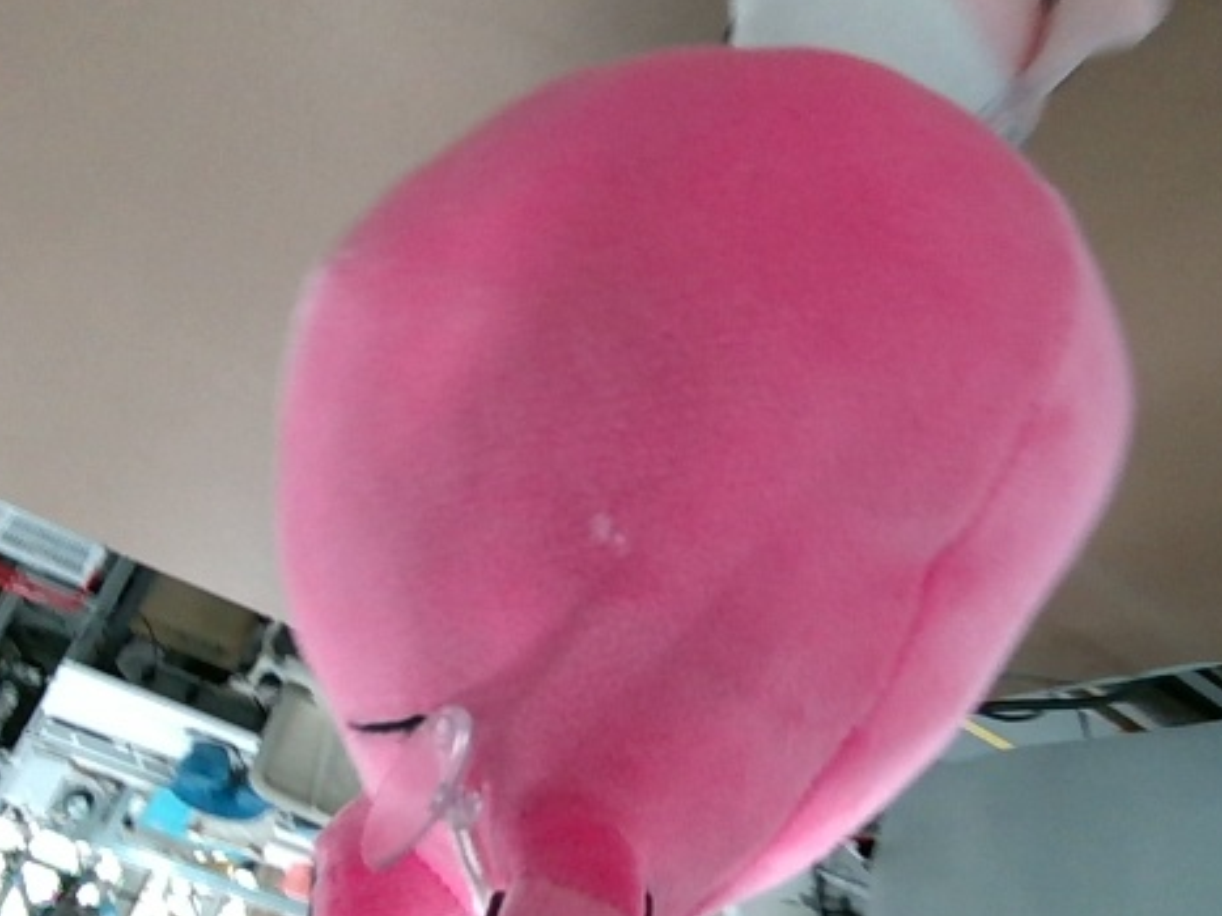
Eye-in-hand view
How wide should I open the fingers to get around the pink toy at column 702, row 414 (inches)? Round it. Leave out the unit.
5
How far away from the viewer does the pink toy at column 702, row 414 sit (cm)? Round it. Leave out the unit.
14
